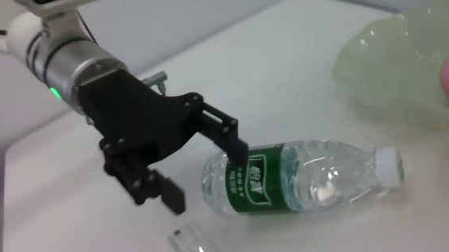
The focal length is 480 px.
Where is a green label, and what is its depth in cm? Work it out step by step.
Pixel: (255, 189)
Endpoints: (252, 148), (259, 211)
Apparent size = √((259 − 252)² + (211 − 148)²) = 63 px
Physical size ≈ 5.5 cm
Depth = focal length × physical size / apparent size = 480 × 5.5 / 63 = 41.9 cm
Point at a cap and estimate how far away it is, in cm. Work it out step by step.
Pixel: (388, 159)
Endpoints: (389, 148), (389, 188)
Apparent size = 188 − 148 = 40 px
Physical size ≈ 3.2 cm
Depth = focal length × physical size / apparent size = 480 × 3.2 / 40 = 38.4 cm
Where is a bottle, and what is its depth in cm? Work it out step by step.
Pixel: (295, 176)
Endpoints: (202, 180), (403, 172)
Apparent size = √((403 − 202)² + (180 − 172)²) = 201 px
Physical size ≈ 18.0 cm
Depth = focal length × physical size / apparent size = 480 × 18.0 / 201 = 43.0 cm
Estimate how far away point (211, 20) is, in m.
0.916
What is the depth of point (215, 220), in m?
0.471
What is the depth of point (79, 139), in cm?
73.2
